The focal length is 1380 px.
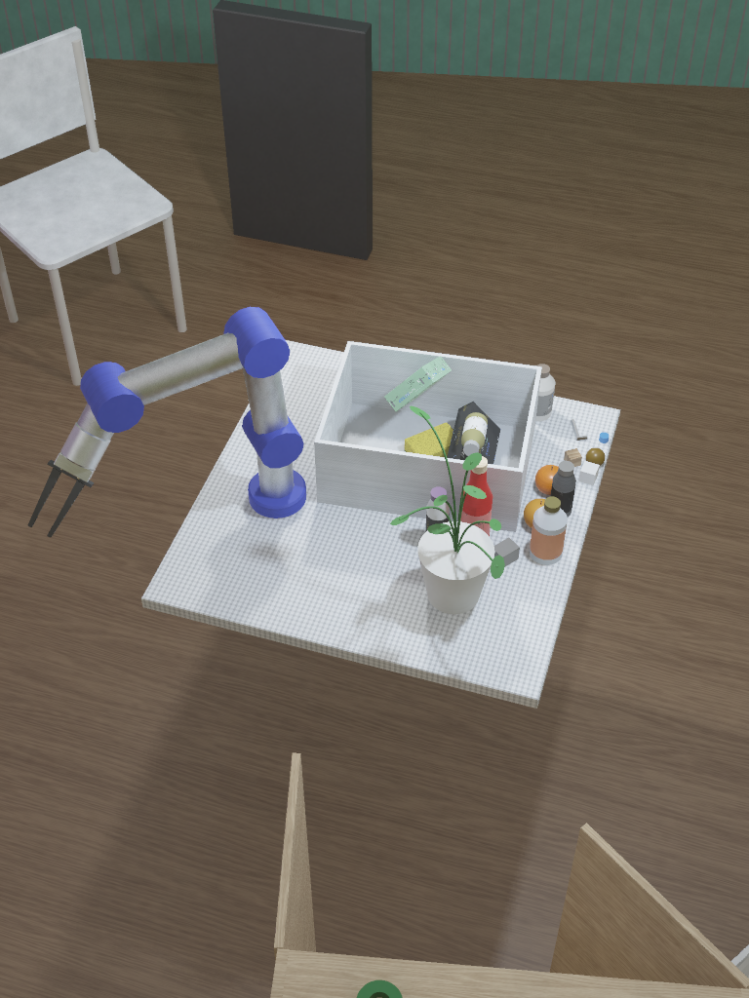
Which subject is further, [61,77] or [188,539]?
[61,77]

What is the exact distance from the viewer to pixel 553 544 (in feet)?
8.513

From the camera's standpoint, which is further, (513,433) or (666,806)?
(666,806)

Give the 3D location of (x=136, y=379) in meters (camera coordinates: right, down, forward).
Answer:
(-0.422, -0.212, 2.438)

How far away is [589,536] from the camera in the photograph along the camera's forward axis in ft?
12.174

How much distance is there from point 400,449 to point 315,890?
99.1 cm

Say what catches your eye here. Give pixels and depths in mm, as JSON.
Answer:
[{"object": "bottle", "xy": [474, 433], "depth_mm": 2675}]

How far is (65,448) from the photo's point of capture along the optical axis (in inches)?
97.21

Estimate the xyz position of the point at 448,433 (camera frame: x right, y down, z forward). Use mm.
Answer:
(151, -135, 2827)

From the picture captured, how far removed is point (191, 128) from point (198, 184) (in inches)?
14.35

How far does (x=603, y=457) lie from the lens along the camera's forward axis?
9.161ft

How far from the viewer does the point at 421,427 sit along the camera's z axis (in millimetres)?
2892

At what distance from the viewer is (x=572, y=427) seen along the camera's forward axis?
288.8 cm

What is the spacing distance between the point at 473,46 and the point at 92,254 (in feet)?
5.685

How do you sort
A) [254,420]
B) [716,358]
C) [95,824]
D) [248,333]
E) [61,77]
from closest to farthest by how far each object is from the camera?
[248,333] < [254,420] < [95,824] < [61,77] < [716,358]

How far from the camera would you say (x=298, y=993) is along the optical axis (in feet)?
6.404

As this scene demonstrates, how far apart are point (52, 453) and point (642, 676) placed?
1763 millimetres

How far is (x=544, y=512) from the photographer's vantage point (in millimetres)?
2564
